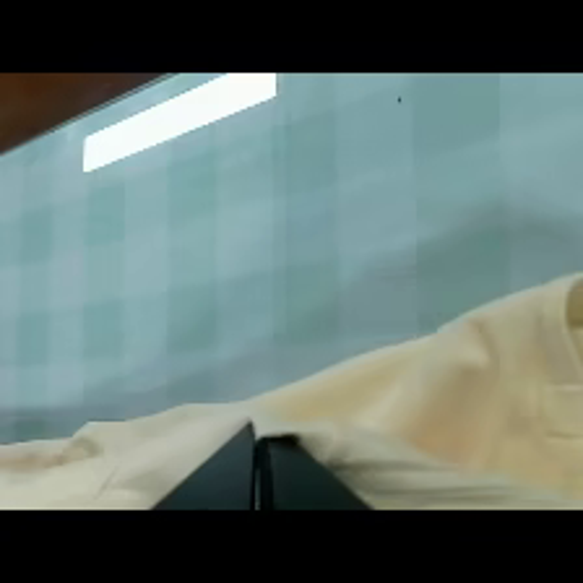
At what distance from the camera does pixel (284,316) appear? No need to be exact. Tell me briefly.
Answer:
That's 30 centimeters.
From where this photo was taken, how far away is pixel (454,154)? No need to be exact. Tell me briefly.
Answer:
It's about 26 centimeters away.
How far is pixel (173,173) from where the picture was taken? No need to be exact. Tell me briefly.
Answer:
36 centimeters, roughly.
